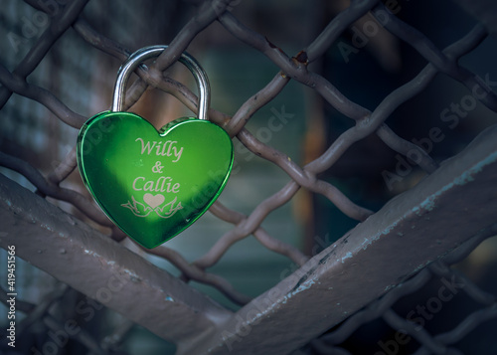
Prompt: What's the minimum gripper opening that fits around the green heart-shaped padlock, in millimeters? A rough figure will do.
Response: Just about 55mm.

Prompt: How far away does the green heart-shaped padlock sit from the point where this was shot, in millimeters? A rough figure will do.
Response: Depth: 188mm.

Prompt: Could you tell me whether the metal shackle loop would fit into a gap 16mm wide? Reply YES or NO.
Response: NO

